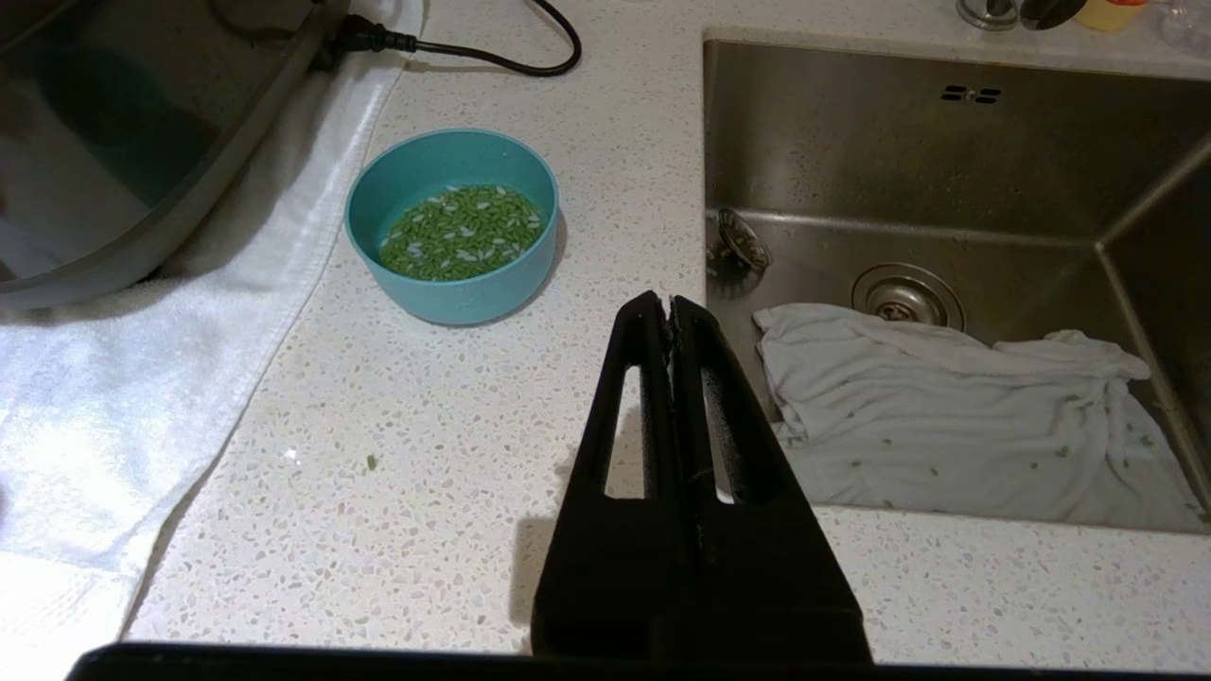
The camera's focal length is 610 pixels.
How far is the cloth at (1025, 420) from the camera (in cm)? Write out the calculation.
Actual size ≈ 36.5 cm
Edges: (774, 400), (1161, 431)
Apparent size = √((1161 − 774)² + (431 − 400)²) = 388 px
Distance from the camera = focal length × actual size / apparent size = 610 × 36.5 / 388 = 57.4 cm
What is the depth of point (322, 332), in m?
0.346
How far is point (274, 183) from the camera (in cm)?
40.3
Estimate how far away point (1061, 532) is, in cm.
30.1
